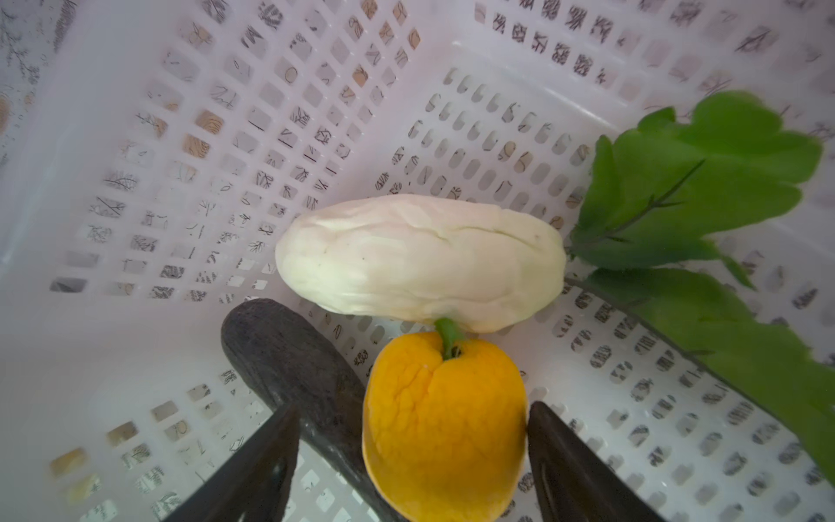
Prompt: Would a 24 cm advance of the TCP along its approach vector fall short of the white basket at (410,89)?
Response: no

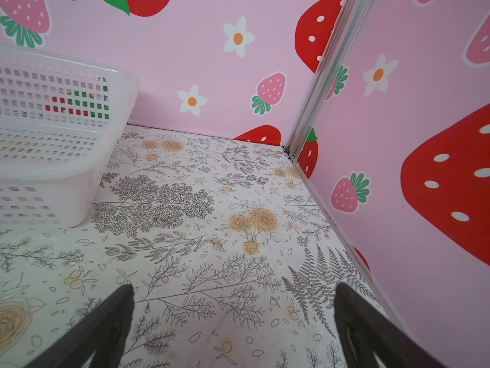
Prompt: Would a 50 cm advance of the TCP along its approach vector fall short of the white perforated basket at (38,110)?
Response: no

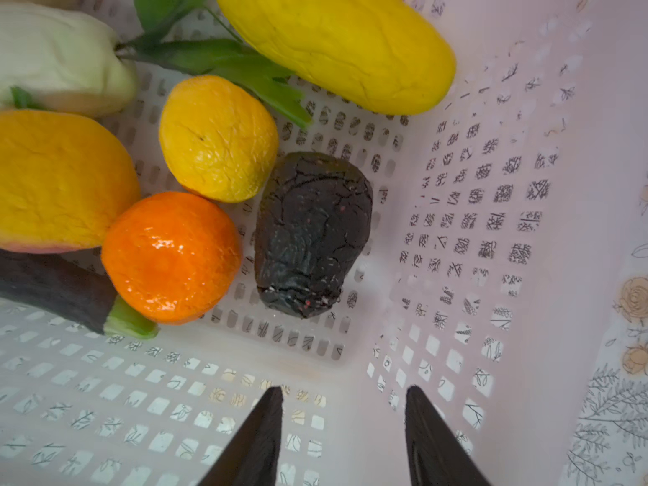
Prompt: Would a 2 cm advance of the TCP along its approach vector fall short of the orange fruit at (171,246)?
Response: yes

